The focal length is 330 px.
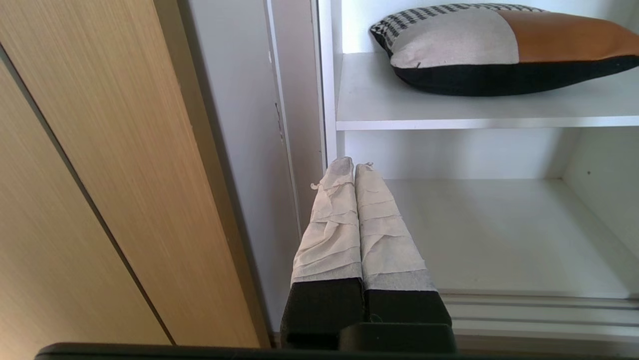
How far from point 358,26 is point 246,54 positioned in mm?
394

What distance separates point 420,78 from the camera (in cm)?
48.0

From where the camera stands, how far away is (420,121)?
0.481 metres

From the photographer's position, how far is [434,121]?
0.479 meters

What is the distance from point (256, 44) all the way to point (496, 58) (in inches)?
13.11

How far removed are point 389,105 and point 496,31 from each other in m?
0.177

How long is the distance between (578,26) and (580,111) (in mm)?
118

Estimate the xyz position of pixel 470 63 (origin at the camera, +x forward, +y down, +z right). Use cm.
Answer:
(45.7, -17.1, 21.2)

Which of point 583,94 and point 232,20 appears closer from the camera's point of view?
point 232,20

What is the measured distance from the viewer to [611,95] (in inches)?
19.39

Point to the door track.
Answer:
(544,310)

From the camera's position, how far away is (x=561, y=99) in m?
0.499

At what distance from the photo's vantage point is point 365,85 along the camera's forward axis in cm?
59.6

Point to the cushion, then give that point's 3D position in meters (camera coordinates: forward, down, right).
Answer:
(498, 44), at (0.448, -0.195, 0.248)

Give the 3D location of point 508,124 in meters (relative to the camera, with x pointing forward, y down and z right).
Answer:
(0.480, -0.089, 0.279)

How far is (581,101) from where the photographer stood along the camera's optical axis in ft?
1.610

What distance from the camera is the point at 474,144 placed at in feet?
2.917
